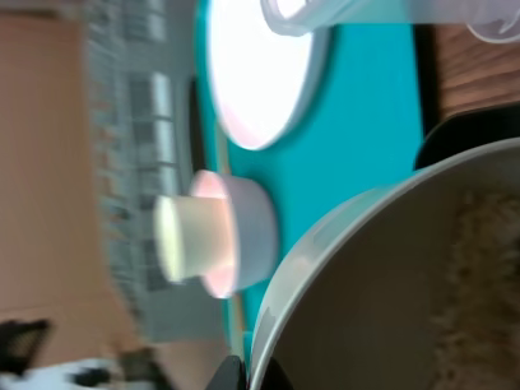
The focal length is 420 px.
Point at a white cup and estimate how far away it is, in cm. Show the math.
Location: (191, 218)
Endpoints: (193, 198), (193, 275)
Apparent size = 275 - 198 = 77 px
Actual size ≈ 6.7 cm
Distance from the camera = focal length × actual size / apparent size = 420 × 6.7 / 77 = 36.5 cm
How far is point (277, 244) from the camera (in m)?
0.359
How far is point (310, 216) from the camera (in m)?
0.322
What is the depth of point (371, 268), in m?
0.126
